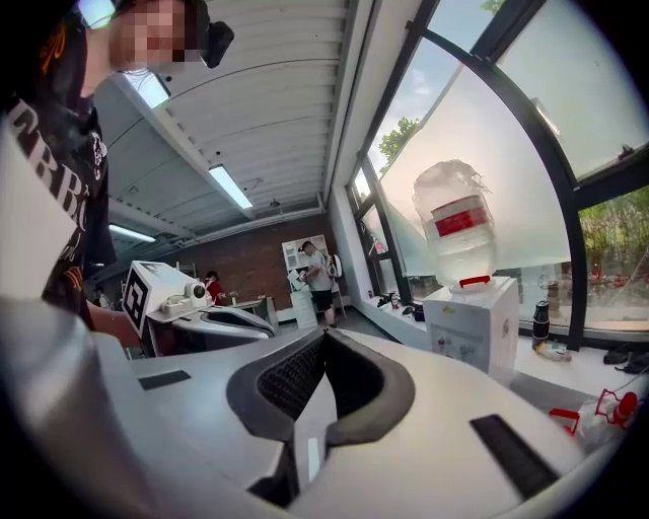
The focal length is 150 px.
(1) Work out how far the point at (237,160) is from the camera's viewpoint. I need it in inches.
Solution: ~74.7 in
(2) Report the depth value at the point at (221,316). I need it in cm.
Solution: ~17.4 cm
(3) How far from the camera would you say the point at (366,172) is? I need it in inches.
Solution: ~80.1 in
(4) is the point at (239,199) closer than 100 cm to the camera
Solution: no
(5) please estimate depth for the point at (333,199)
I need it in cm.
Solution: ~316.6 cm
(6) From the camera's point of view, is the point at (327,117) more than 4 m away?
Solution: no
